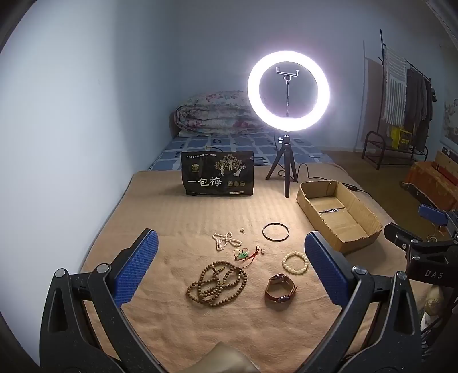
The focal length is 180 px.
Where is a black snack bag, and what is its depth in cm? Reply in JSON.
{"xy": [217, 173], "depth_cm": 56.4}
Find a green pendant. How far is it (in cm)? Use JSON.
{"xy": [244, 255], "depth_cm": 37.4}
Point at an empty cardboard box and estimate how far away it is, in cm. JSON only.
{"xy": [338, 212], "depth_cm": 46.7}
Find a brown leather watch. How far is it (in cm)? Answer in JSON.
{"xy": [280, 290], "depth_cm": 28.9}
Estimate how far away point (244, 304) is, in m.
0.27
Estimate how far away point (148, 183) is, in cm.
65.4
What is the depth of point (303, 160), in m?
0.86
